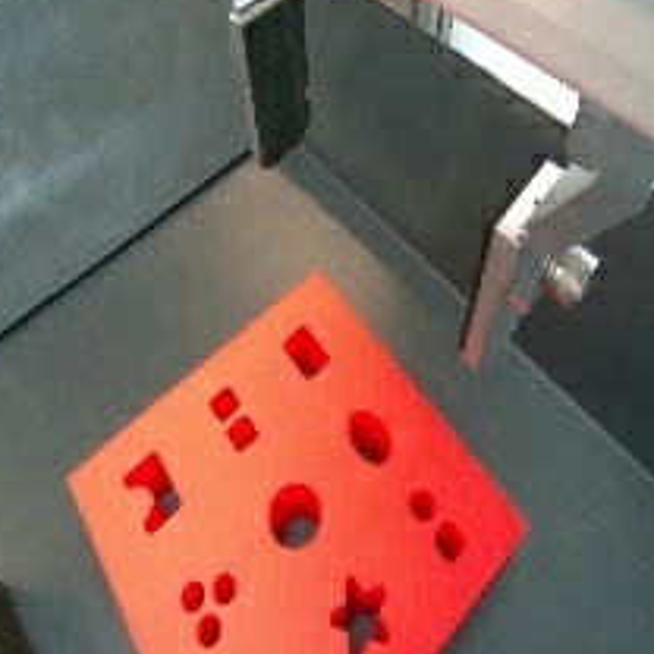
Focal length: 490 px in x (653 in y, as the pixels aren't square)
1. How much distance separates the camera from the surface at 338,470? Measure in mm. Tell me briefly.
Somewhere near 347 millimetres.
2. How much distance separates the camera from the surface at 315,554? Measure in mm. Tell me briefly.
Somewhere near 321 millimetres.
3. How much distance separates the camera from the surface at 149,48? Measure in mm. Tell me briefly.
Somewhere near 528 millimetres.
4. How much distance separates the camera from the surface at 498,564? Measure in mm. Tell me briefly.
Somewhere near 316 millimetres.
5. How much distance separates the camera from the surface at 598,341? Measure in mm. Tell me briefly.
Somewhere near 381 millimetres.
6. How much distance separates the camera from the surface at 7,7? Measure in mm. Tell me briefly.
Somewhere near 473 millimetres.
7. Tell me the distance from the viewpoint to the surface at 476,158. Measure in mm. Tell me briefly.
Close to 406 millimetres.
